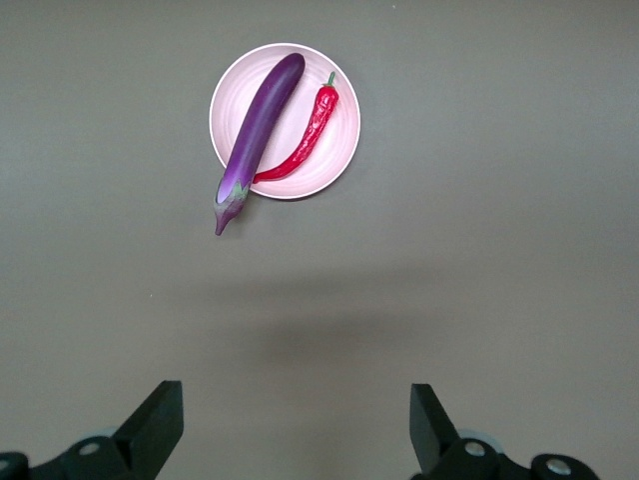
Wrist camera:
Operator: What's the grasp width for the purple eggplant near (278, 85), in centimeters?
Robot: ~3.7 centimeters.
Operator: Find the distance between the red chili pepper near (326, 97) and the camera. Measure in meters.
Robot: ~0.504 meters.
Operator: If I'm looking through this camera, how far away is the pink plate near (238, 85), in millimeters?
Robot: ~508 millimeters.
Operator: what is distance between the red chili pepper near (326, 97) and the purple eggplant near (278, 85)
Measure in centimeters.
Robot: ~6.5 centimeters.
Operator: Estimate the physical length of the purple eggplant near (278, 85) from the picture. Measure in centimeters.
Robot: ~23.5 centimeters.
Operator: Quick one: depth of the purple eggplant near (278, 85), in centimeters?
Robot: ~48.7 centimeters.
